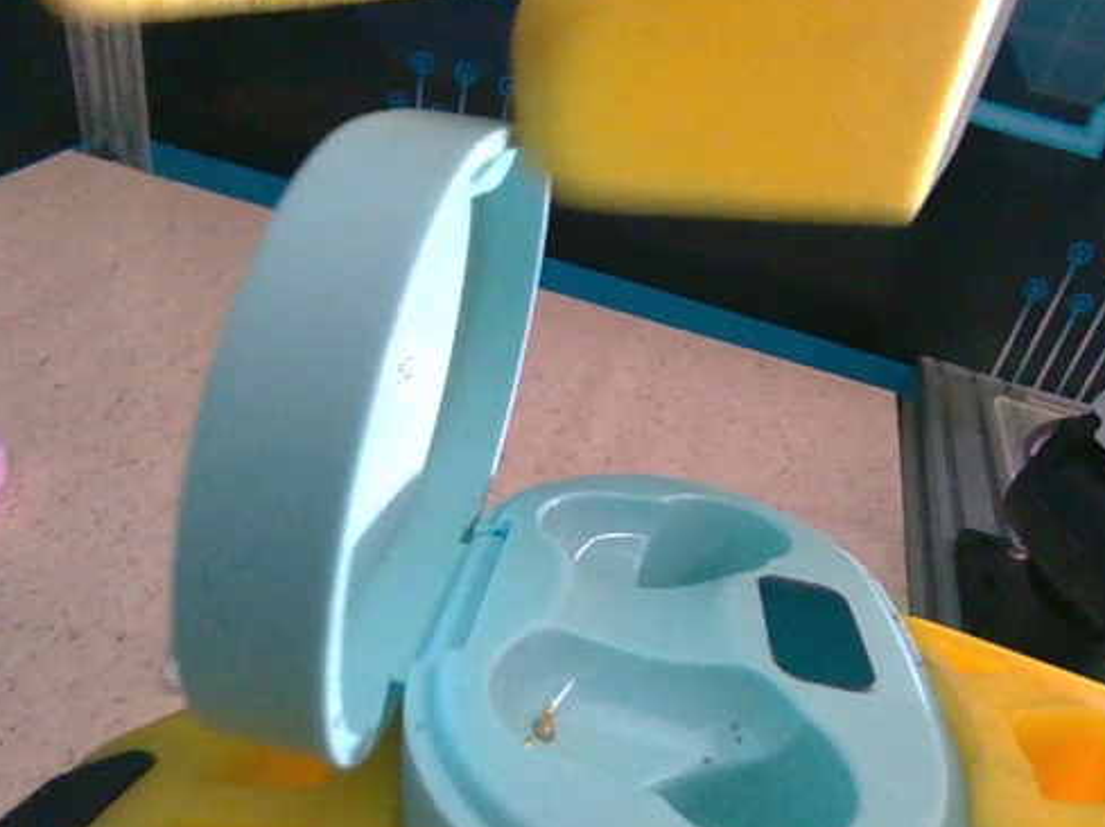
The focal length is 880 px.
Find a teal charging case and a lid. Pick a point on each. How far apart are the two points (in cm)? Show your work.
Teal charging case: pixel (651, 685), depth ≈ 6.2 cm
Lid: pixel (369, 353), depth ≈ 4.5 cm
Gap across the image ≈ 2.8 cm
Depth gap = 6.2 - 4.5 = 1.7 cm
Straight-line distance = sqrt(gap across the image^2 + depth gap^2) = sqrt(2.8^2 + 1.7^2) = 3.3 cm
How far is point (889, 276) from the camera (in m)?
0.711
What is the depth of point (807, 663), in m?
0.065
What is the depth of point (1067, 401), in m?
0.729
